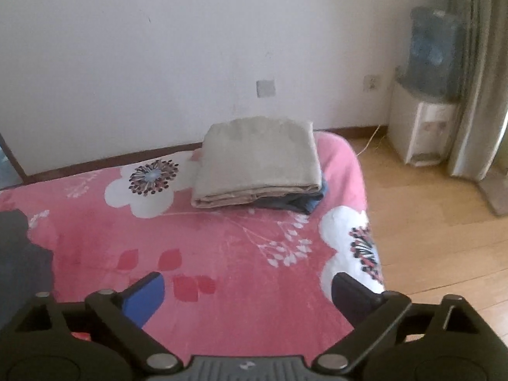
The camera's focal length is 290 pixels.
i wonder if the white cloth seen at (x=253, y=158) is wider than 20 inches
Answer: nope
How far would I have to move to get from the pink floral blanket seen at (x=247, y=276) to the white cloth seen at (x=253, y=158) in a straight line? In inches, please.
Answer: 9
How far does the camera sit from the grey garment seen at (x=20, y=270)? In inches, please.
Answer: 15
